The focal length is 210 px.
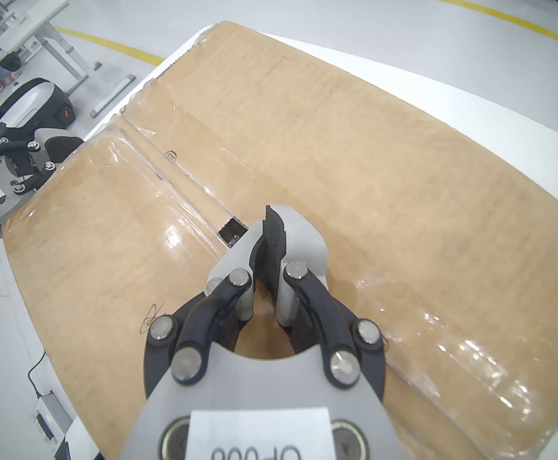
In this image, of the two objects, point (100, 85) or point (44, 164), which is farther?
point (100, 85)

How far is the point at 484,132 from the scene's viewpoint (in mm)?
267

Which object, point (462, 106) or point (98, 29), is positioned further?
point (98, 29)

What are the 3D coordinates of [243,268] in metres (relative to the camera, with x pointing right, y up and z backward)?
(-0.012, -0.020, -0.094)

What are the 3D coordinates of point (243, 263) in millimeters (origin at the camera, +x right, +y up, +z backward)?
(-12, -19, -96)

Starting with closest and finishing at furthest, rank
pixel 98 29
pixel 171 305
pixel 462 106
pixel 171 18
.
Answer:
1. pixel 171 305
2. pixel 462 106
3. pixel 171 18
4. pixel 98 29

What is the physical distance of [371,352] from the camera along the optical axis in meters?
0.064

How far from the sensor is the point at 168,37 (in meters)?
1.731

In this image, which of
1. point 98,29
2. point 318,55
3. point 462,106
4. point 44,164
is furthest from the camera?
point 98,29

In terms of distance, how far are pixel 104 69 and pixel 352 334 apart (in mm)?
2734

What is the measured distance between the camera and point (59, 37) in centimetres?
118.8

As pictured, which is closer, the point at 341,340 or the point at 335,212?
the point at 341,340

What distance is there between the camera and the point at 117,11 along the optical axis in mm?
2291

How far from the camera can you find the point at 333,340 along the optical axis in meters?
0.063

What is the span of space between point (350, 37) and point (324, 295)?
5.835ft

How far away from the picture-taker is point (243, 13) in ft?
5.304

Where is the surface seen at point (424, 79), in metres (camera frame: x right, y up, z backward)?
(0.257, 0.236, -0.317)

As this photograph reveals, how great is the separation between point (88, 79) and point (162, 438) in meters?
2.769

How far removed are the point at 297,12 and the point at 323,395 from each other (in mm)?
2181

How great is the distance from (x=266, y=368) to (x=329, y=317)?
0.084 feet

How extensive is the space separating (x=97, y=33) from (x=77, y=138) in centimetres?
338.7

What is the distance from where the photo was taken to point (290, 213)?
11.2cm

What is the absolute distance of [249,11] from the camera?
1606 millimetres
